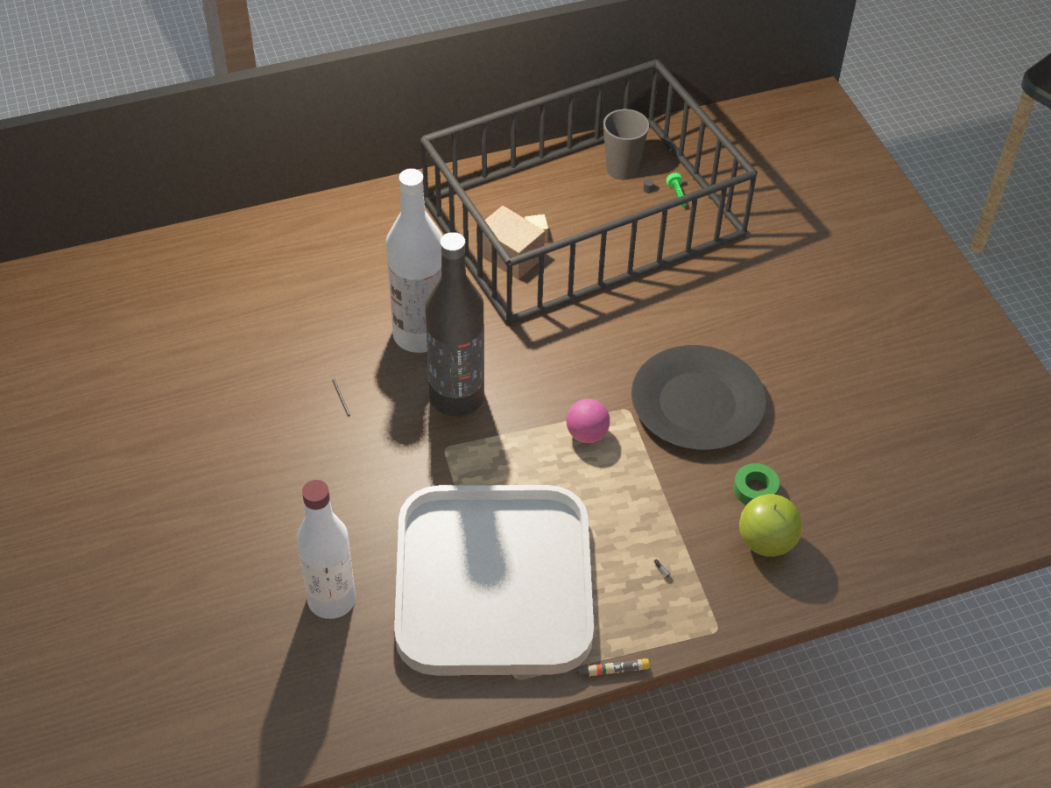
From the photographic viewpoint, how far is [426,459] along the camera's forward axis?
2.10 meters

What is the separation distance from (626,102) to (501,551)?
819 millimetres

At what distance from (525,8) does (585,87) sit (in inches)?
60.95

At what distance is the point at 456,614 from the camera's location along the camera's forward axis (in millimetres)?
1943

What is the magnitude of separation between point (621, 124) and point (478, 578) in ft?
2.68

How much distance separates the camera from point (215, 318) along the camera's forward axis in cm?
224.9

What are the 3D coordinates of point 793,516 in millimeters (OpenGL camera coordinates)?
(336, -153, -1967)

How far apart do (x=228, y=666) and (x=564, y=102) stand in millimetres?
1049

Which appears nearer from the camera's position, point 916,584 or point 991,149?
point 916,584

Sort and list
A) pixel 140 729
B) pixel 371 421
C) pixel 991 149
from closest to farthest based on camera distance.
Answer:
1. pixel 140 729
2. pixel 371 421
3. pixel 991 149

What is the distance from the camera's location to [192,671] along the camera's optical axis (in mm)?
1890

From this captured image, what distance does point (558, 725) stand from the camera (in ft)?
8.64

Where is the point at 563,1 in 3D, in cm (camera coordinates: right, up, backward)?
(9.4, 97.0, -387.2)

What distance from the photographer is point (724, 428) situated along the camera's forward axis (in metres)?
2.13

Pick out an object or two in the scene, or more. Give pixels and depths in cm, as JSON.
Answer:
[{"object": "marker", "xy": [615, 667], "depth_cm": 189.0}, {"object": "bolt", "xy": [675, 184], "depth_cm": 241.7}]

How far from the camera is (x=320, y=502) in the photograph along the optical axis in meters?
1.77

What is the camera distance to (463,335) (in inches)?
79.40

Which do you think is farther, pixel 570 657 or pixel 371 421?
pixel 371 421
